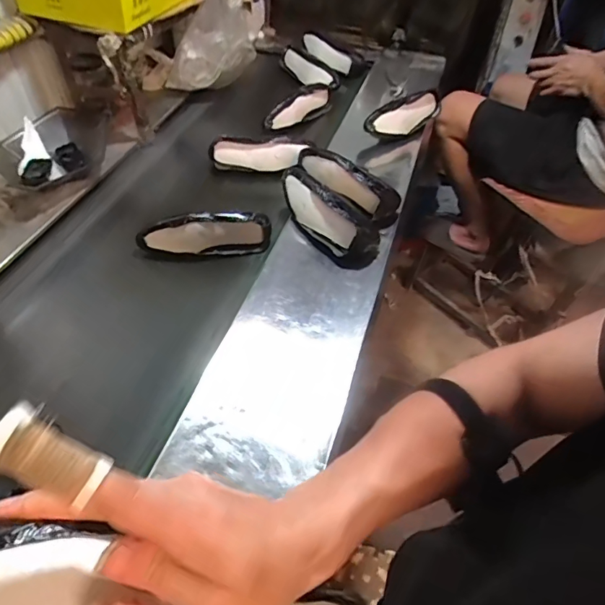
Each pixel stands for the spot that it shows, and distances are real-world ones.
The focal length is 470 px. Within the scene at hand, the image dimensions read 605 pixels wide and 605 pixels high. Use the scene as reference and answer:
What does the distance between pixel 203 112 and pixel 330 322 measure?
2.818 ft

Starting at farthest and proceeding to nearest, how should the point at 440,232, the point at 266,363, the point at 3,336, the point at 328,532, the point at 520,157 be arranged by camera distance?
the point at 440,232 → the point at 520,157 → the point at 3,336 → the point at 266,363 → the point at 328,532

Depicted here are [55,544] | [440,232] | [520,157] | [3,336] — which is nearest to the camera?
[55,544]

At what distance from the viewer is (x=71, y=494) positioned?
21.0cm

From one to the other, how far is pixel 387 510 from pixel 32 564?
0.662 feet

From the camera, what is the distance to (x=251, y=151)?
1190mm

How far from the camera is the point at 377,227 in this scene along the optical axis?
0.997m

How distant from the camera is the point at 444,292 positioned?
182.1 centimetres

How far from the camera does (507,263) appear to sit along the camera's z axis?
1660 millimetres

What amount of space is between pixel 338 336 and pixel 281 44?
46.40 inches

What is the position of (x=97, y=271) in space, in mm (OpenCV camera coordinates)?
(-435, -67, 994)

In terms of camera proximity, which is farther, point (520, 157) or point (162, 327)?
point (520, 157)

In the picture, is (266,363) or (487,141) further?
(487,141)

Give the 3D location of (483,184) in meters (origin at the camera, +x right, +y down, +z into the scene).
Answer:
(0.508, -0.332, 1.316)

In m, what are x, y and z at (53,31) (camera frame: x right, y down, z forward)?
(-0.575, -0.625, 1.080)

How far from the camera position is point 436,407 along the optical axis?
1.230 feet

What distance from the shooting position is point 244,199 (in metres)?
1.229

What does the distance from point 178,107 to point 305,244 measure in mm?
658

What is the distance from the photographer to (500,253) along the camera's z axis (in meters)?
1.621

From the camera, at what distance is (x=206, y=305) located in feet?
3.326

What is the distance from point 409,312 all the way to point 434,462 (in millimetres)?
1605

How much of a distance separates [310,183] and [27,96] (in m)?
0.726

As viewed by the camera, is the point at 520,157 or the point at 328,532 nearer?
the point at 328,532
